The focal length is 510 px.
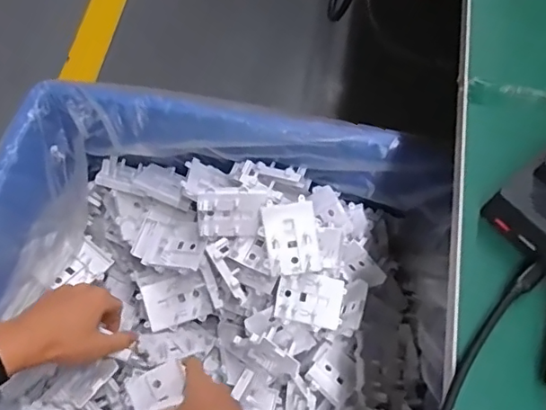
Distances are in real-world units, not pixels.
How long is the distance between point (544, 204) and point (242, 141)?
0.32 m

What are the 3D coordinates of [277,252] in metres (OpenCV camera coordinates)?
(0.003, 0.054, 0.583)

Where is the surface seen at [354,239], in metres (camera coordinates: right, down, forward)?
(0.093, 0.041, 0.607)

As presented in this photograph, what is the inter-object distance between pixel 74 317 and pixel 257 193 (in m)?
0.23

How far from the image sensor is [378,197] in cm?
61.0

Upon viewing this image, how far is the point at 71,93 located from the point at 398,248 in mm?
446

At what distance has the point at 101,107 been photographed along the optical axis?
574 millimetres

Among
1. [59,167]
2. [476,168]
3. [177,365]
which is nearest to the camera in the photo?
[476,168]

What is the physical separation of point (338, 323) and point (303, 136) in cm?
22.2

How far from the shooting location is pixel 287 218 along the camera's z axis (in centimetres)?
58.0

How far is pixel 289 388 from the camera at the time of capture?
63.4 cm

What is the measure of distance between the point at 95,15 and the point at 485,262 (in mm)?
1243

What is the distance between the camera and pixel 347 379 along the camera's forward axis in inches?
23.82

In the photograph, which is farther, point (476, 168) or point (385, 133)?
point (385, 133)

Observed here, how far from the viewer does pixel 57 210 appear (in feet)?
1.97

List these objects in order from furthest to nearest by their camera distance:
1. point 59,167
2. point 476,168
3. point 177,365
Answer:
point 59,167 → point 177,365 → point 476,168

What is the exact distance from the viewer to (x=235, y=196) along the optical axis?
0.58 m

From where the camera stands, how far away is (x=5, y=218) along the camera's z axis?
0.54 m

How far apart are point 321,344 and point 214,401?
0.683ft

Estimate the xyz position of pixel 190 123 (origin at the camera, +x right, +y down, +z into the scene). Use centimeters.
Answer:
(-8.9, -8.7, 54.9)

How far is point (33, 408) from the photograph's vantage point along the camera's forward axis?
49.7 centimetres

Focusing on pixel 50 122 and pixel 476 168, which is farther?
pixel 50 122

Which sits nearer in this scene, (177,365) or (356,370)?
(177,365)
